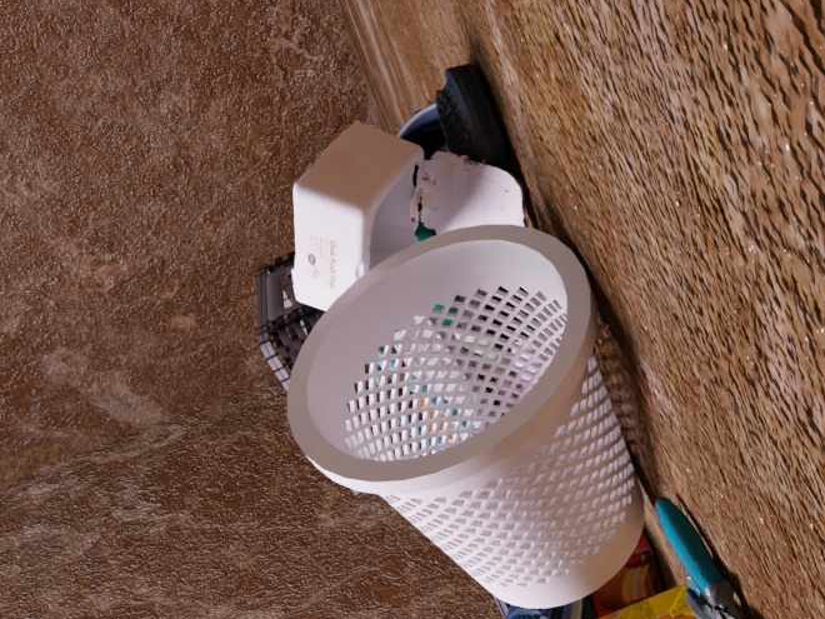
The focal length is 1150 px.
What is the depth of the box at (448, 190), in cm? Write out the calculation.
Edges: (292, 283), (520, 185)
Physical span ~ 17.0 cm
Span in the image = sqrt((520 - 292)**2 + (283 - 185)**2) = 248 px
Depth = focal length * physical span / span in the image = 1150 * 17.0 / 248 = 78.8 cm
